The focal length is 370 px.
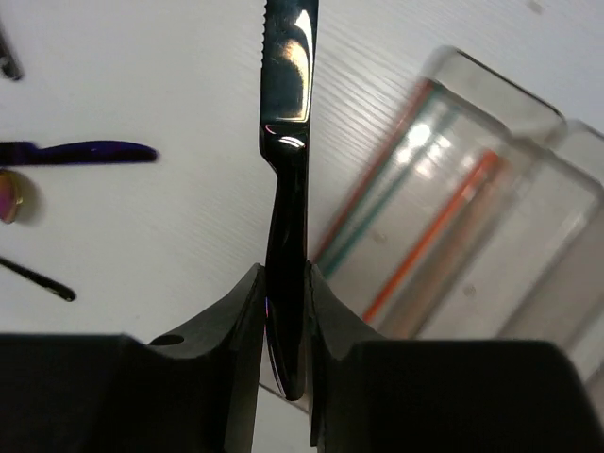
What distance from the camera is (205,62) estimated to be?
26.5cm

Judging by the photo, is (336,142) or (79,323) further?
(79,323)

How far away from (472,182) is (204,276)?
214 millimetres

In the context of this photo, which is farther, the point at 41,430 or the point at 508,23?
the point at 508,23

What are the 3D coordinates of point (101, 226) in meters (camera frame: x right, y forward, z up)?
(-0.161, 0.294, 0.005)

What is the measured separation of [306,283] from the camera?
125mm

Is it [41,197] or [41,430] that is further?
[41,197]

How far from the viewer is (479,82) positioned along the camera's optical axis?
25.2 cm

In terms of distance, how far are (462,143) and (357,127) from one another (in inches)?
2.97

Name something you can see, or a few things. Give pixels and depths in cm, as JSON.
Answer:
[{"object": "containers", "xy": [528, 217], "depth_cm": 26.4}, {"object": "dark iridescent knife", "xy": [288, 179], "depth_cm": 13.0}]

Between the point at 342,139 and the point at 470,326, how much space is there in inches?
6.79

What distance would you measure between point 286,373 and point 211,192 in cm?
16.4

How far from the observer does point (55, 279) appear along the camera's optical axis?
0.306 m

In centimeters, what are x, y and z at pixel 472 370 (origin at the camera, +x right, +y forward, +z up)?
(1.5, 3.2, -1.2)

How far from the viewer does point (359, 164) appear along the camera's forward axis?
0.268 m

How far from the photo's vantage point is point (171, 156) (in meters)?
0.279

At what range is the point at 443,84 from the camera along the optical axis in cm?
25.4

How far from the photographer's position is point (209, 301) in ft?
0.977
